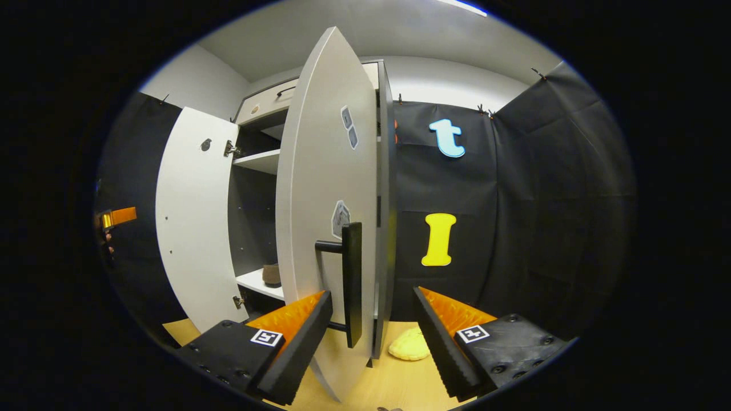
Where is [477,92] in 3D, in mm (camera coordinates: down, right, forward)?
(-1016, 838, 907)

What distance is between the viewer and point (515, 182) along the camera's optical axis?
0.72m

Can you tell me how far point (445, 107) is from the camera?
0.92 m

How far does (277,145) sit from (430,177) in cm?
78.6

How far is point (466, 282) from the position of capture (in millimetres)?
869

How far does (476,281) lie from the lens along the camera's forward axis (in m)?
0.86

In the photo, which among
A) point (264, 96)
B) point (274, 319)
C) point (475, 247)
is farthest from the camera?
point (475, 247)

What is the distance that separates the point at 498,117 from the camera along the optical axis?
800 millimetres

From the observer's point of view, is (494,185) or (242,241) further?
(494,185)

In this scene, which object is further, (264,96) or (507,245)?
(507,245)

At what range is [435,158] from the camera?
0.91 meters

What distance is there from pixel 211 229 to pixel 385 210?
0.51 metres

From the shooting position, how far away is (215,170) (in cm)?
40.8

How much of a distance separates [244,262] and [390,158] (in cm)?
62.8

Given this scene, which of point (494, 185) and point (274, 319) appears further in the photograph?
point (494, 185)

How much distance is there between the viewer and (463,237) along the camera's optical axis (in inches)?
34.72

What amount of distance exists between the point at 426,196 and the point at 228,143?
923 mm

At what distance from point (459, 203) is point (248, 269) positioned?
104.5 centimetres

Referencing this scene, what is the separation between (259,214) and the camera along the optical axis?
2.117 ft

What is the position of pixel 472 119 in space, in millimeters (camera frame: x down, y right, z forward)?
(-663, 679, 888)

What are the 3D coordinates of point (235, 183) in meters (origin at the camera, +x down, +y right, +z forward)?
(-0.104, -0.454, 0.506)

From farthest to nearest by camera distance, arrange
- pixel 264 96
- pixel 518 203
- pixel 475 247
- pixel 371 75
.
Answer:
pixel 475 247 → pixel 518 203 → pixel 264 96 → pixel 371 75

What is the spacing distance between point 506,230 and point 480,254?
8.60 inches
